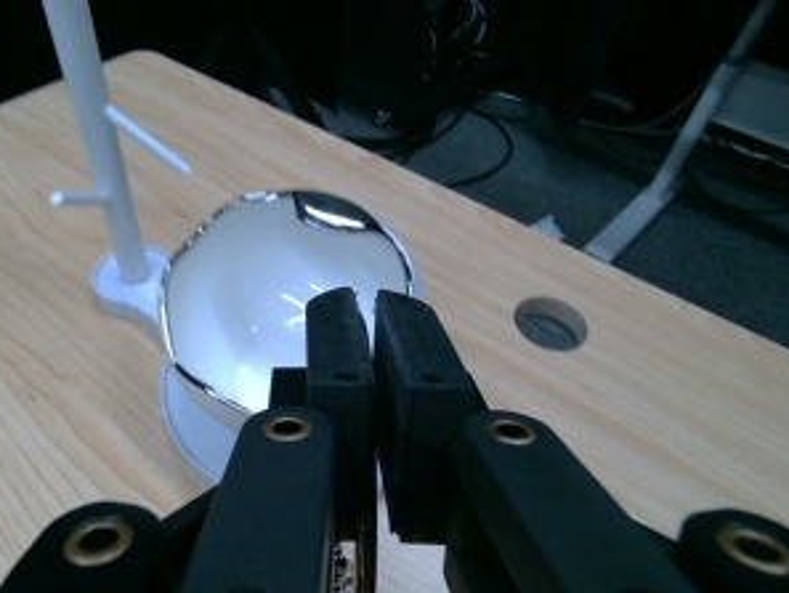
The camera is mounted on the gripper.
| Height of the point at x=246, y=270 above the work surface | 7.4 centimetres. |
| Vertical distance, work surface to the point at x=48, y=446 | 0.0 centimetres. |
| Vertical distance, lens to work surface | 29.7 centimetres. |
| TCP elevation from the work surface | 20.7 centimetres. |
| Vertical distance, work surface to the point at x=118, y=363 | 0.0 centimetres. |
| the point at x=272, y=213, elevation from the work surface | 10.3 centimetres. |
